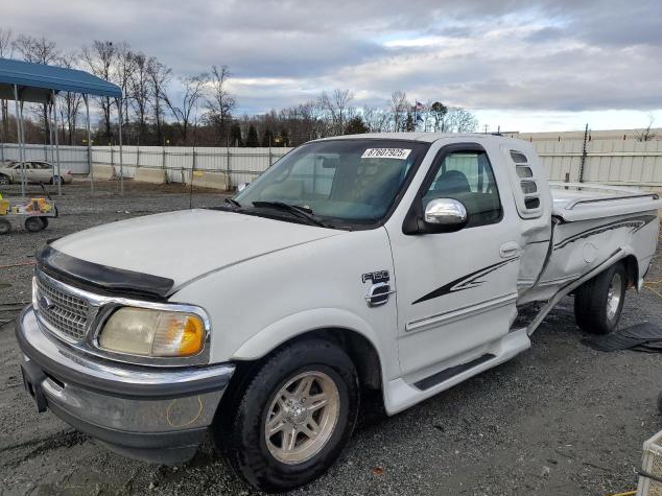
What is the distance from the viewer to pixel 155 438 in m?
2.29

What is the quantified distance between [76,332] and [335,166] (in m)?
2.02

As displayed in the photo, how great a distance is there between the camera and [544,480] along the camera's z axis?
299 centimetres

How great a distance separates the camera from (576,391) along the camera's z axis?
4206 millimetres

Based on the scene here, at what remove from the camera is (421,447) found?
3291mm

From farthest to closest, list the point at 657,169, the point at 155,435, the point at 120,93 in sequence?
1. the point at 120,93
2. the point at 657,169
3. the point at 155,435

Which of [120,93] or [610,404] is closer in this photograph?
[610,404]

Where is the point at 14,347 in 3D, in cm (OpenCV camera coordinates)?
(-287, 90, 474)

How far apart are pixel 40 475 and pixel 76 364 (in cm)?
97

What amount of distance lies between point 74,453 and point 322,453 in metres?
1.51

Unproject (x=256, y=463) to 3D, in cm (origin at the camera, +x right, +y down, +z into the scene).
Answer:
(-36, 105, 255)

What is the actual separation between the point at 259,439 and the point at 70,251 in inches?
57.8

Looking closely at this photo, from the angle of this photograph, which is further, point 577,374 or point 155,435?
point 577,374

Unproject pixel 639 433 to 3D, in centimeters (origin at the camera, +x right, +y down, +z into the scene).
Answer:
(211, 127, 357)

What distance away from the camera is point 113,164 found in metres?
39.0

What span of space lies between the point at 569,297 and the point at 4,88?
1861cm

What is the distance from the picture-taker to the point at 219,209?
3809 millimetres

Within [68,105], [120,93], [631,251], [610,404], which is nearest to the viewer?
[610,404]

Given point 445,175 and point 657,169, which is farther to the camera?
point 657,169

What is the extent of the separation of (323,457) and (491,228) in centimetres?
194

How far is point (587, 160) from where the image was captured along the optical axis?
15.9m

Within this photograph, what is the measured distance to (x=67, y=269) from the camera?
262 cm

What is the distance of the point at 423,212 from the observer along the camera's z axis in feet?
10.5
